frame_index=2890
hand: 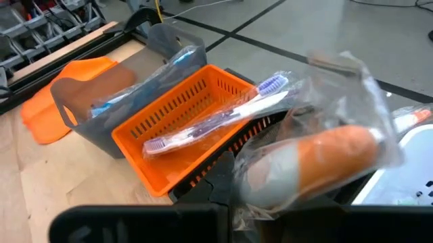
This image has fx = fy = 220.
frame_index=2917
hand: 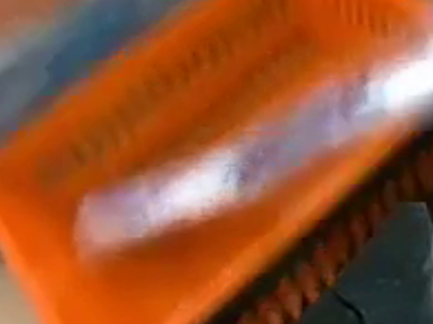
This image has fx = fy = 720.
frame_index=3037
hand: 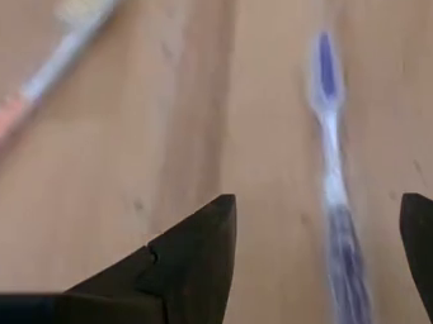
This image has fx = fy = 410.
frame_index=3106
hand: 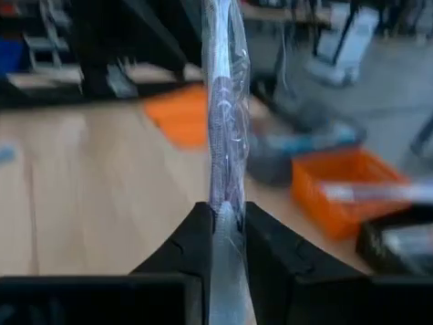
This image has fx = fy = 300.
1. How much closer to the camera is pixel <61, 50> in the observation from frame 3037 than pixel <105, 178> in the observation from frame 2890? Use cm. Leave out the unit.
8.6
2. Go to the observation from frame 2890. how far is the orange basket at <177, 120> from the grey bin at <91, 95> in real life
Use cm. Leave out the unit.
14.9
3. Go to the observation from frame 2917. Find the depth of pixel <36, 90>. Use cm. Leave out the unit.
27.7
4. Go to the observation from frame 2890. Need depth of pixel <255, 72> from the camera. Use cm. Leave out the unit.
170.1
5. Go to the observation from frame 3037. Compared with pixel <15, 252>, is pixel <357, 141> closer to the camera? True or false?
true
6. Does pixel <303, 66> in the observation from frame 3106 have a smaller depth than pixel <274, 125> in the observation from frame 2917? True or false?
false
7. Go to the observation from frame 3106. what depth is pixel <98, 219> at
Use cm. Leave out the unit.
35.5
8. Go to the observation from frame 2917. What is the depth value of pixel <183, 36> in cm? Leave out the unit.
27.7
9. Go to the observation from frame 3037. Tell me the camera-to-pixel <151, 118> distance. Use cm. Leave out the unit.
17.6
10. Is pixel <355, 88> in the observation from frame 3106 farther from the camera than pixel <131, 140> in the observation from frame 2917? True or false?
true
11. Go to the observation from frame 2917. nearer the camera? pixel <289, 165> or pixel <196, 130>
pixel <289, 165>
